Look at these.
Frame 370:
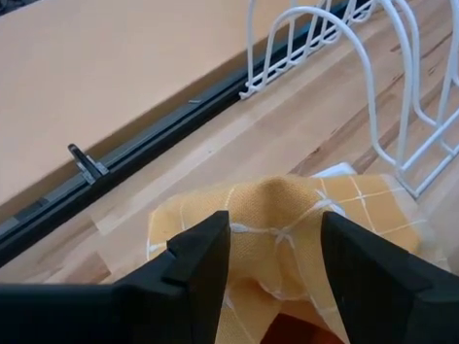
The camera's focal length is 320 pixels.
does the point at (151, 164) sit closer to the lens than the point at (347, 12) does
Yes

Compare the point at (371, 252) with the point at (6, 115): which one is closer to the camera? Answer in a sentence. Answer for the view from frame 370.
Comparing the point at (371, 252) with the point at (6, 115), the nearer to the camera is the point at (371, 252).

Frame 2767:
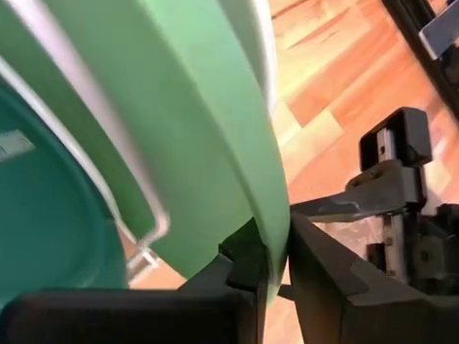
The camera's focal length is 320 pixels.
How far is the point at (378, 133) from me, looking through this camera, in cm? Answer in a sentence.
From the viewpoint of this photo, the point at (378, 133) is 22.6 cm away.

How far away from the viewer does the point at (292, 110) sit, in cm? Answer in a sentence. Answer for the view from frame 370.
The range from the camera to the point at (292, 110) is 41.0 cm.

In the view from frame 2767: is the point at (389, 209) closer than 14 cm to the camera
No

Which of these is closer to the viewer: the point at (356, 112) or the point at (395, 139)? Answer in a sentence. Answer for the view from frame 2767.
Comparing the point at (356, 112) with the point at (395, 139), the nearer to the camera is the point at (395, 139).

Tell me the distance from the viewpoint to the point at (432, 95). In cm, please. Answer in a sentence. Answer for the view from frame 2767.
In camera coordinates, the point at (432, 95) has a depth of 50.5 cm.

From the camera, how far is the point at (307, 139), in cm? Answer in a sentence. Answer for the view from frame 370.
Measured from the camera, the point at (307, 139) is 37.2 cm away.

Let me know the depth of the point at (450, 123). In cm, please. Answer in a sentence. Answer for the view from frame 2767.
Along the camera's viewing axis, the point at (450, 123) is 51.2 cm out.

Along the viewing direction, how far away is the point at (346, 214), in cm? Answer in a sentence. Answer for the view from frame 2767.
The camera sees the point at (346, 214) at a depth of 18.3 cm.

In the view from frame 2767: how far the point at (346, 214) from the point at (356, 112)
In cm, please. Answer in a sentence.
The direct distance between the point at (346, 214) and the point at (356, 112) works out to 28.6 cm.

